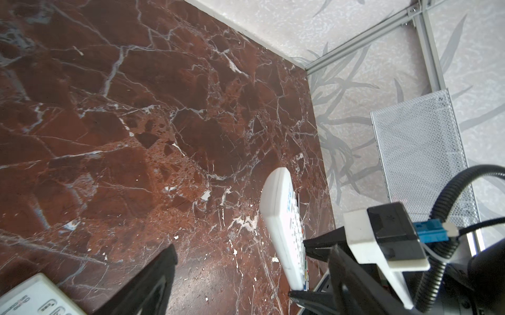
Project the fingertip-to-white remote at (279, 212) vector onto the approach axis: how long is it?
~3.4 centimeters.

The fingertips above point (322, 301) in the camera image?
Yes.

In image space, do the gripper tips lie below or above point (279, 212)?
Below.

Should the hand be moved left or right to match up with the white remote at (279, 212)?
Right.

